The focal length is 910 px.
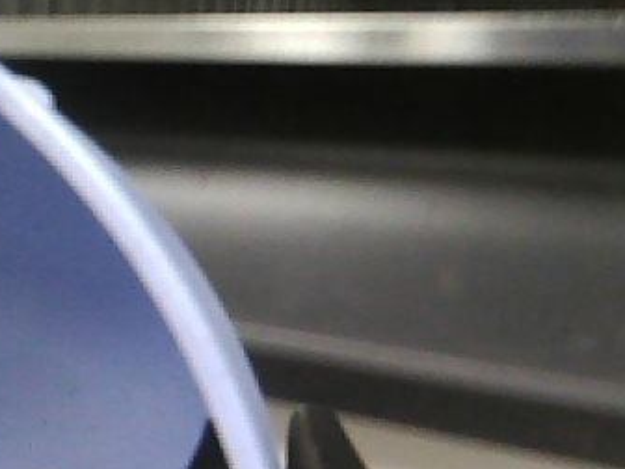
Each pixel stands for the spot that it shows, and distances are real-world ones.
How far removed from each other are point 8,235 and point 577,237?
9.49 inches

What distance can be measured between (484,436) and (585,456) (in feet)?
0.109

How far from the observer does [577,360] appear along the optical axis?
32.0 centimetres

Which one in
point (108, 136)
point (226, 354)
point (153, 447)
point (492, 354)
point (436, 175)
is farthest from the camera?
point (108, 136)

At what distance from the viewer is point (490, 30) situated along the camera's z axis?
12.13 inches

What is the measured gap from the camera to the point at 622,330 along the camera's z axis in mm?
321

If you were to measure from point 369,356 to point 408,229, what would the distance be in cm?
5.3

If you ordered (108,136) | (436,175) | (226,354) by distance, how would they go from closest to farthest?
(226,354)
(436,175)
(108,136)

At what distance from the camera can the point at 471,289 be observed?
340mm

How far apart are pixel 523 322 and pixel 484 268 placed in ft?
0.082

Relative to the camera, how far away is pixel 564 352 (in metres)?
0.322

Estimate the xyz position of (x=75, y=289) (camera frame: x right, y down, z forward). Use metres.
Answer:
(-0.038, 0.009, 0.144)

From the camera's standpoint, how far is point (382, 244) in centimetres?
35.6

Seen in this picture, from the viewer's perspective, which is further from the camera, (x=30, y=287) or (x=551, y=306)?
(x=551, y=306)

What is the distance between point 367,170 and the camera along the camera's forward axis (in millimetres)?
365

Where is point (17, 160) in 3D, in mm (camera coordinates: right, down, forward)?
(-44, -11, 134)

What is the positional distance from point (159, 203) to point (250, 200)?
42 mm

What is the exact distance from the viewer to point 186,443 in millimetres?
142

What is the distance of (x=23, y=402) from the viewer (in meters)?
0.150

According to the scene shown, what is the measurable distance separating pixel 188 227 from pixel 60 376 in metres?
0.237

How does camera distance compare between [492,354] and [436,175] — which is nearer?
[492,354]

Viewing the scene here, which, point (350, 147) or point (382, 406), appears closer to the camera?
point (382, 406)

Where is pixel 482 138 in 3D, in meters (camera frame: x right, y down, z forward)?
(0.063, -0.036, 0.340)
